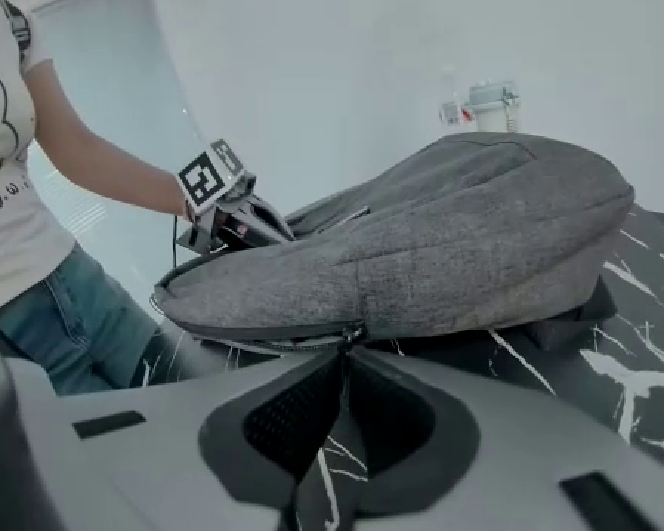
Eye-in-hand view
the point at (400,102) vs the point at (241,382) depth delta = 44.9 centimeters
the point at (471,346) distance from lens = 14.6 centimeters
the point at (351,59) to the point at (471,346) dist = 78.7 centimeters
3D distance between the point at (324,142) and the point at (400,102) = 28.7 centimeters
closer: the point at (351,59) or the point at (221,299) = the point at (221,299)
